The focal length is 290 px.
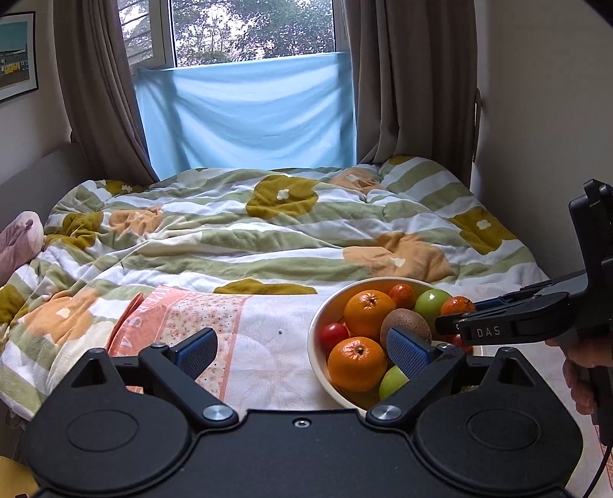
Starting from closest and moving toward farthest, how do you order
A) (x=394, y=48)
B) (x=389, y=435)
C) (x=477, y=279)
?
(x=389, y=435), (x=477, y=279), (x=394, y=48)

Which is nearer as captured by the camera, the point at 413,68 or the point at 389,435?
the point at 389,435

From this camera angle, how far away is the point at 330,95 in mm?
1276

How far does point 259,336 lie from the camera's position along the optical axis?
0.349 metres

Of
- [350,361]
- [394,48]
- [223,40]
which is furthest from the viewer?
[223,40]

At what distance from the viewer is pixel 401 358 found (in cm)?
12.5

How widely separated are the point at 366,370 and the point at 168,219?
0.942 meters

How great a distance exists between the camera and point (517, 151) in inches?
34.09

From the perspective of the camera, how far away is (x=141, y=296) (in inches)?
16.19

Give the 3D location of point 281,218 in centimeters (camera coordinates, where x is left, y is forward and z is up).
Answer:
(6.7, 91.1, 15.4)

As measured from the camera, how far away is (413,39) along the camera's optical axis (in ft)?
2.809

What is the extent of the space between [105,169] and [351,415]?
1753 millimetres

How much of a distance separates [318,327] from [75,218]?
1.171 metres

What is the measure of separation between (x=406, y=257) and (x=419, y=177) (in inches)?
19.43

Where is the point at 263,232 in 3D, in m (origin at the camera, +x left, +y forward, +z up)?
(0.116, 0.852, 0.101)

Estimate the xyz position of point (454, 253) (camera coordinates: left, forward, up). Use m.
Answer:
(-0.430, 0.723, 0.036)

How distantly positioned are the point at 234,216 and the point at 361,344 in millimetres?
787

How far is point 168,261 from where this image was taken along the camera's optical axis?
81.5cm

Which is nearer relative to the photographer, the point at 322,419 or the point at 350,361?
the point at 322,419

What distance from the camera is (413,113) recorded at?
3.430 ft

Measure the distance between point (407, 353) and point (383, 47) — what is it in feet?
4.083

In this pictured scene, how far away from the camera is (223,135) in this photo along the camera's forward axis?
1394mm

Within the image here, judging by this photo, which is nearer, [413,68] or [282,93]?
[413,68]
